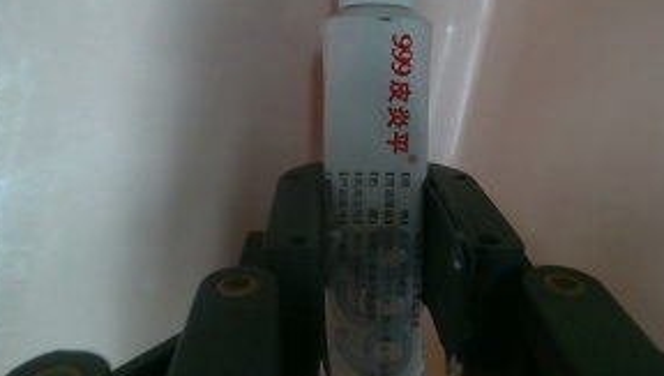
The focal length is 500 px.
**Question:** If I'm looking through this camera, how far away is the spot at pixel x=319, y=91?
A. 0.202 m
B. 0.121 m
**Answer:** B

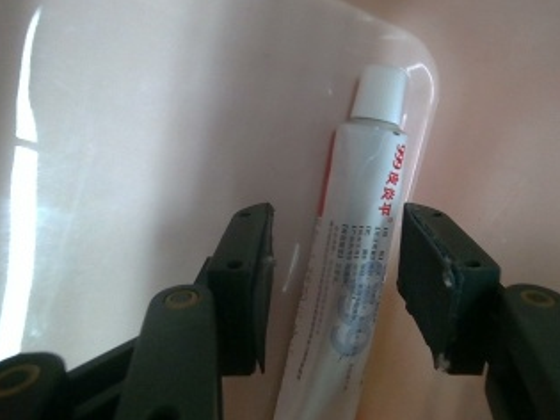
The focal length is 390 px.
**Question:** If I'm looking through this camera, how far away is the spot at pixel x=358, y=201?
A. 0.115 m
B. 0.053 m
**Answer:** A

